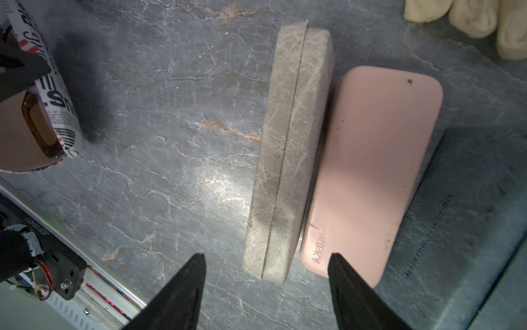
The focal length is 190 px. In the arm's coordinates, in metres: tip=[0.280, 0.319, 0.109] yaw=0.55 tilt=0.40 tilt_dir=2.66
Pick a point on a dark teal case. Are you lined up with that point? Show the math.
Dark teal case: pixel (456, 242)
Going straight down, the gripper lands at: (274, 235)
Offset right in the image ~ 0.114 m
Offset up in the image ~ 0.000 m
Image right, in the arm's axes = (cos(yaw), sin(yaw)) = (cos(0.55), sin(0.55)) = (0.853, 0.523)
Image up, in the arm's axes = (-sin(yaw), cos(yaw)) = (-0.523, 0.853)
Move = offset right * image right + offset up * image up = 0.114 * (0.853, 0.523) + 0.000 * (-0.523, 0.853) = (0.097, 0.060) m
New position = tip + move = (0.280, 0.319) + (0.097, 0.060) = (0.377, 0.379) m
Length of the move = sqrt(0.097**2 + 0.060**2) = 0.114 m
Lined up (within 0.02 m)? 0.114 >= 0.02, so no
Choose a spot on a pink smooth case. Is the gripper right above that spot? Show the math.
Pink smooth case: pixel (371, 171)
Going straight down, the gripper lands at: (274, 235)
Offset right in the image ~ 0.068 m
Offset up in the image ~ 0.038 m
Image right, in the arm's axes = (cos(yaw), sin(yaw)) = (cos(0.55), sin(0.55)) = (0.853, 0.523)
Image up, in the arm's axes = (-sin(yaw), cos(yaw)) = (-0.523, 0.853)
Move = offset right * image right + offset up * image up = 0.068 * (0.853, 0.523) + 0.038 * (-0.523, 0.853) = (0.038, 0.068) m
New position = tip + move = (0.280, 0.319) + (0.038, 0.068) = (0.318, 0.387) m
Length of the move = sqrt(0.038**2 + 0.068**2) = 0.078 m
Lined up (within 0.02 m)? 0.078 >= 0.02, so no
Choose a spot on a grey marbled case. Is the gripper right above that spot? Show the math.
Grey marbled case: pixel (290, 143)
Going straight down, the gripper lands at: (274, 235)
Offset right in the image ~ 0.010 m
Offset up in the image ~ 0.058 m
Image right, in the arm's axes = (cos(yaw), sin(yaw)) = (cos(0.55), sin(0.55)) = (0.853, 0.523)
Image up, in the arm's axes = (-sin(yaw), cos(yaw)) = (-0.523, 0.853)
Move = offset right * image right + offset up * image up = 0.010 * (0.853, 0.523) + 0.058 * (-0.523, 0.853) = (-0.022, 0.055) m
New position = tip + move = (0.280, 0.319) + (-0.022, 0.055) = (0.258, 0.374) m
Length of the move = sqrt((-0.022)**2 + 0.055**2) = 0.059 m
Lined up (within 0.02 m)? 0.059 >= 0.02, so no
